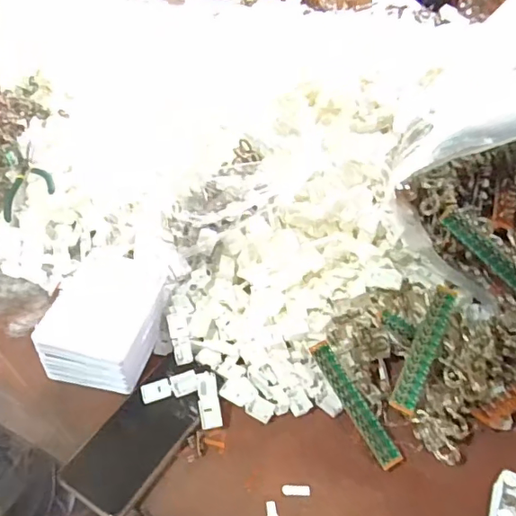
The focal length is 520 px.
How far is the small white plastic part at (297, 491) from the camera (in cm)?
45.9
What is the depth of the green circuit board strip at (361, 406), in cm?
48.8
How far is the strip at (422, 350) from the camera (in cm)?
48.6
